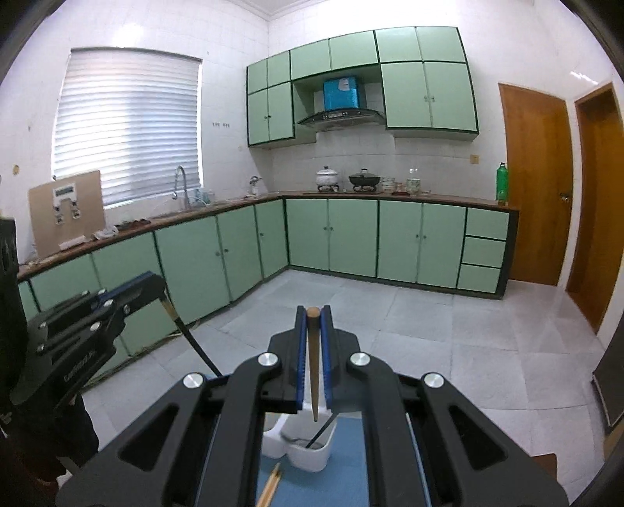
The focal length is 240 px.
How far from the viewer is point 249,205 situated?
1.904m

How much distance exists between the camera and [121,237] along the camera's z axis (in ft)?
3.339

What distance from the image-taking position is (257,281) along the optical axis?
208.9cm

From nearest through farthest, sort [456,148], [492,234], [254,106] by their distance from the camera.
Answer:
1. [492,234]
2. [456,148]
3. [254,106]

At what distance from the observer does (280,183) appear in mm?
2897

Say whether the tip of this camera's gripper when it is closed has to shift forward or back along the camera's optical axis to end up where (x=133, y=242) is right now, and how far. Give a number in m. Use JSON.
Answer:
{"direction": "forward", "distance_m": 0.966}

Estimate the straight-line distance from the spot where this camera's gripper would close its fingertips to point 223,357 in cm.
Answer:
137.2

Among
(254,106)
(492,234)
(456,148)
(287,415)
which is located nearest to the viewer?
(287,415)

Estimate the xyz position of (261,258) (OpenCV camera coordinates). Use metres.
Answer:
(-0.459, 0.028, 2.126)

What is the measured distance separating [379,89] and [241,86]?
152.6 centimetres

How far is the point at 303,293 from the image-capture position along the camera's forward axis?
6.634 ft

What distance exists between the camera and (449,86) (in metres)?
1.318

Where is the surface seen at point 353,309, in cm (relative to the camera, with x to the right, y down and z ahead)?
(30.3, 40.3, 172.1)

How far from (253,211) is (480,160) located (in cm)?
218.0

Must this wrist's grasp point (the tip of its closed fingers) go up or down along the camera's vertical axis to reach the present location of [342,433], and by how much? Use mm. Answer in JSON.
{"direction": "down", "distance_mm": 306}

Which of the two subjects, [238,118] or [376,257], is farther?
[238,118]

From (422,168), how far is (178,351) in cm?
256.0

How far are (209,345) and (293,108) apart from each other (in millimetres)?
2214

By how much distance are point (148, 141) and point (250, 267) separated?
1.435 meters

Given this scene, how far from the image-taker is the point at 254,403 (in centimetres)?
5.6

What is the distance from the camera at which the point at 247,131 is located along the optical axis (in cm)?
239.6

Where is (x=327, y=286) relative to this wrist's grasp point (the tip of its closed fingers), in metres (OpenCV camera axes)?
(0.129, 0.238, 1.997)

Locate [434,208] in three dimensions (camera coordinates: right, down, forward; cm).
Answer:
(94.3, -36.2, 165.8)

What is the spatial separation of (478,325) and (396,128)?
1645 millimetres

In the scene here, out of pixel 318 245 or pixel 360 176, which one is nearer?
pixel 360 176

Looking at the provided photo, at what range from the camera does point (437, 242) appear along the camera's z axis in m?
1.729

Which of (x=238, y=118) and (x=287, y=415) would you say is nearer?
(x=287, y=415)
